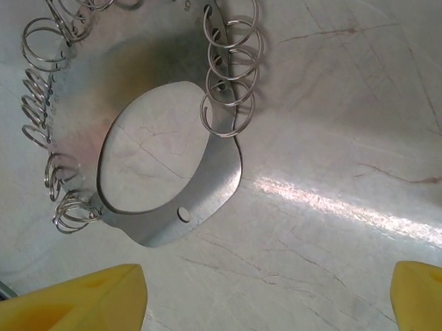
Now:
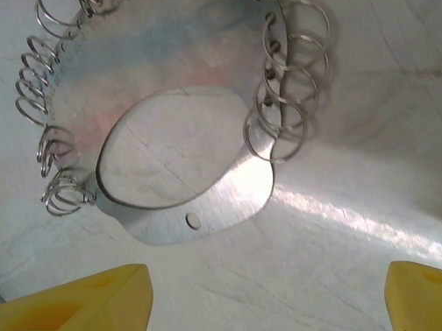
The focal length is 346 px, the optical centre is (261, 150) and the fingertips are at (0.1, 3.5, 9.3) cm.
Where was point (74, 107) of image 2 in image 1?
[70, 131]
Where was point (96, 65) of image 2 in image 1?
[81, 88]
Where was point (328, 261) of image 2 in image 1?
[283, 218]
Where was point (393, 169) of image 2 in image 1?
[326, 124]
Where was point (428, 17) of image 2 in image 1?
out of view
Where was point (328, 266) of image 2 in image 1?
[284, 224]
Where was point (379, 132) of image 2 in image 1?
[311, 91]
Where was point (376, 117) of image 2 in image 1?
[307, 78]
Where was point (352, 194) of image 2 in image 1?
[295, 153]
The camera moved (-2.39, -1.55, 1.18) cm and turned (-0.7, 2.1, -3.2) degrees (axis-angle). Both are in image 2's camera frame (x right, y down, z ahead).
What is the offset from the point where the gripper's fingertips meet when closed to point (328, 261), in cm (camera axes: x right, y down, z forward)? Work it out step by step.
In image 1: (283, 218)
Lens distortion: small
With the camera's turn undone = (283, 218) rotated by (0.7, -2.1, 3.2) degrees = (267, 214)
Disparity in x = 267 − 328 = -61 px
Pixels from centre = 267 − 261 = 6 px
Depth = (focal length × move right − pixels from centre × move ahead) / disparity = (346 × (-2.39) − 6 × 1.18) / (-61) = (-826.94 − 7.08) / (-61) = -834.02 / (-61) = 13.7 cm
Right of the camera = (x − centre x) × depth / focal length = (328 − 261) × 13.7 / 346 = 2.7 cm
Down from the camera = (y − centre y) × depth / focal length = (261 − 150) × 13.7 / 346 = 4.4 cm
From the fingertips = (right, down, depth) − fingertips = (2.7, 4.4, 13.7) − (0.1, 3.5, 9.3) = (2.6, 0.9, 4.4) cm
Between the fingers? no
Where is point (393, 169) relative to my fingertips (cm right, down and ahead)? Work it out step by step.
In image 1: (326, 124)
Lens distortion: small
With the camera's turn undone = (326, 124) rotated by (0.7, -2.1, 3.2) degrees = (314, 123)
Disparity in x = 314 − 393 = -79 px
Pixels from centre = 314 − 261 = 53 px
Depth = (focal length × move right − pixels from centre × move ahead) / disparity = (346 × (-2.39) − 53 × 1.18) / (-79) = (-826.94 − 62.54) / (-79) = -889.48 / (-79) = 11.3 cm
Right of the camera = (x − centre x) × depth / focal length = (393 − 261) × 11.3 / 346 = 4.3 cm
Down from the camera = (y − centre y) × depth / focal length = (169 − 150) × 11.3 / 346 = 0.6 cm
From the fingertips = (right, down, depth) − fingertips = (4.3, 0.6, 11.3) − (0.1, 3.5, 9.3) = (4.2, -2.9, 2.0) cm
Between the fingers? no
